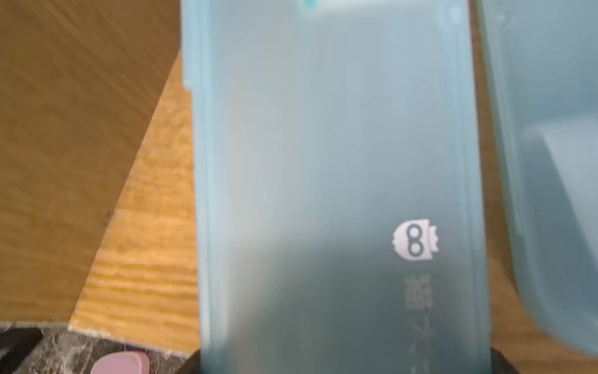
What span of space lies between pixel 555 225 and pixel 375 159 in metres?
0.058

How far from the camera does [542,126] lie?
3.66 inches

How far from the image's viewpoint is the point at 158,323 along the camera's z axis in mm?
131

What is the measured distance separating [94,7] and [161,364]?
44.5cm

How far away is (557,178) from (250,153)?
88 mm

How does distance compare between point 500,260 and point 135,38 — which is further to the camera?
point 135,38

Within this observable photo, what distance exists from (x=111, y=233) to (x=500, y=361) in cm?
14.9

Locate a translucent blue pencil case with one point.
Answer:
(332,179)

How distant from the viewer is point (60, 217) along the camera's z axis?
135 millimetres

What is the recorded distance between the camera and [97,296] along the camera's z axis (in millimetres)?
142

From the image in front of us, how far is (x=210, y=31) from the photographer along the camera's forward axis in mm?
88

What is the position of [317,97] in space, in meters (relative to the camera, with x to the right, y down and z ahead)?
(0.005, -0.021, 0.083)

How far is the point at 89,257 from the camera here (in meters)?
0.146

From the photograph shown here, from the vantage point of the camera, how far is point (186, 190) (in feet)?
0.477

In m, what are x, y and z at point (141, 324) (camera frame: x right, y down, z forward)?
(-0.058, 0.048, 0.133)

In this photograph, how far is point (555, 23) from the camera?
0.102 meters

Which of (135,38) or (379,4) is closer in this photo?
(379,4)

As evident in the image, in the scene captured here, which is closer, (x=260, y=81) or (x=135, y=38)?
(x=260, y=81)
